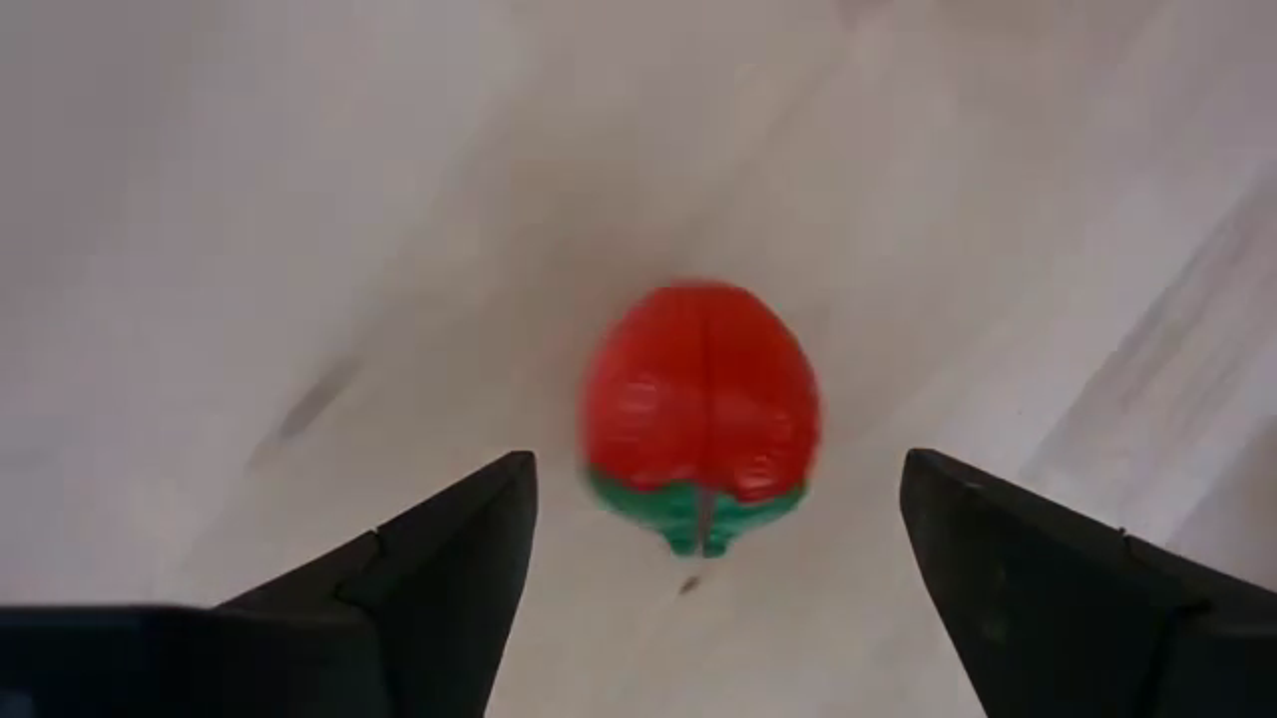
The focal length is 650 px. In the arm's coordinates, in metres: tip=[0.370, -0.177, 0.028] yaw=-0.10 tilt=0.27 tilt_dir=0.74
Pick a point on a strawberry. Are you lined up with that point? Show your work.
Strawberry: at (701, 415)
Where the gripper would land: (704, 478)
Error right in the picture ≈ -0.003 m
Error up in the picture ≈ 0.013 m
Picture right, in the arm's axes = (cos(yaw), sin(yaw)) = (cos(-0.10), sin(-0.10)) = (0.995, -0.100)
Picture up, in the arm's axes = (-sin(yaw), cos(yaw)) = (0.100, 0.995)
Move = error right × picture right + error up × picture up = -0.003 × (0.995, -0.100) + 0.013 × (0.100, 0.995) = (-0.002, 0.013) m
Target = tip + move = (0.370, -0.177) + (-0.002, 0.013) = (0.368, -0.164) m
Distance to move = √((-0.002)² + 0.013²) = 0.013 m
Lined up (within 0.02 m)? 0.013 < 0.02, so yes
